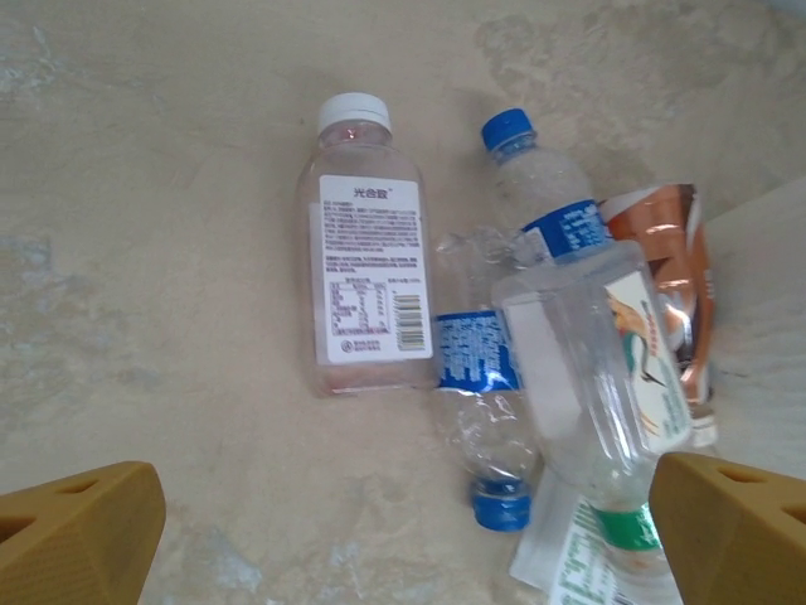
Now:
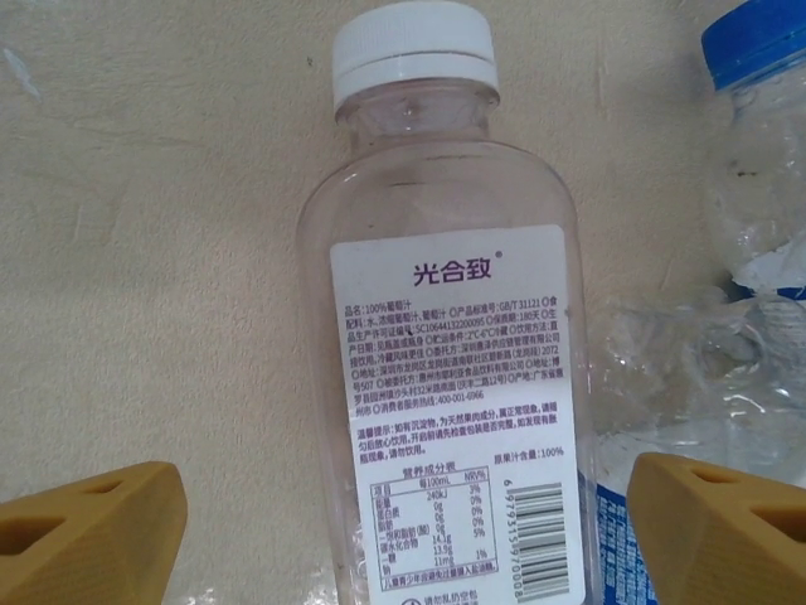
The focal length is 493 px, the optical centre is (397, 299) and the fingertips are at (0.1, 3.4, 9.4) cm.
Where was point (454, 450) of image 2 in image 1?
[369, 273]
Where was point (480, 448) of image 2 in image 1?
[381, 274]
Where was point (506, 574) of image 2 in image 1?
[393, 335]
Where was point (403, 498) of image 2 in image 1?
[345, 291]
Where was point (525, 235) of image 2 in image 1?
[402, 183]
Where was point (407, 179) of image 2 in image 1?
[353, 153]
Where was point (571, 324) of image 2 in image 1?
[422, 224]
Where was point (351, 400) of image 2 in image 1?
[324, 241]
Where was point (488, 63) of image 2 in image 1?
[387, 122]
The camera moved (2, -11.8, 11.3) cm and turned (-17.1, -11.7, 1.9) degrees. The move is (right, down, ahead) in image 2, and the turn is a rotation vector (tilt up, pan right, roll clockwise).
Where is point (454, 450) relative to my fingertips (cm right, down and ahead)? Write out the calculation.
In image 1: (369, 273)
Lens distortion: small
With the camera's turn undone = (369, 273) rotated by (17.1, 11.7, -1.9) degrees = (469, 116)
Disparity in y = 116 − 450 = -334 px
Pixels from centre = 116 − 299 = -183 px
Depth = (focal length × move down − pixels from centre × move ahead) ÷ disparity = (493 × (-11.8) − (-183) × 11.3) ÷ (-334) = (-5817.4 − (-2067.9)) ÷ (-334) = -3749.5 ÷ (-334) = 11.2 cm
Right of the camera = (x − centre x) × depth ÷ focal length = (454 − 397) × 11.2 ÷ 493 = 1.3 cm
Down from the camera = (y − centre y) × depth ÷ focal length = (450 − 299) × 11.2 ÷ 493 = 3.4 cm
Offset = (right, down, depth) − fingertips = (1.3, 3.4, 11.2) − (0.1, 3.4, 9.4) = (1.2, 0.0, 1.8) cm
Between the fingers? no
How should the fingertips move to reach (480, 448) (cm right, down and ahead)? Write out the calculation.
In image 1: (381, 274)
Lens distortion: small
With the camera's turn undone = (381, 274) rotated by (17.1, 11.7, -1.9) degrees = (482, 116)
Disparity in y = 116 − 448 = -332 px
Pixels from centre = 116 − 299 = -183 px
Depth = (focal length × move down − pixels from centre × move ahead) ÷ disparity = (493 × (-11.8) − (-183) × 11.3) ÷ (-332) = (-5817.4 − (-2067.9)) ÷ (-332) = -3749.5 ÷ (-332) = 11.3 cm
Right of the camera = (x − centre x) × depth ÷ focal length = (480 − 397) × 11.3 ÷ 493 = 1.9 cm
Down from the camera = (y − centre y) × depth ÷ focal length = (448 − 299) × 11.3 ÷ 493 = 3.4 cm
Offset = (right, down, depth) − fingertips = (1.9, 3.4, 11.3) − (0.1, 3.4, 9.4) = (1.8, 0.0, 1.9) cm
Between the fingers? no
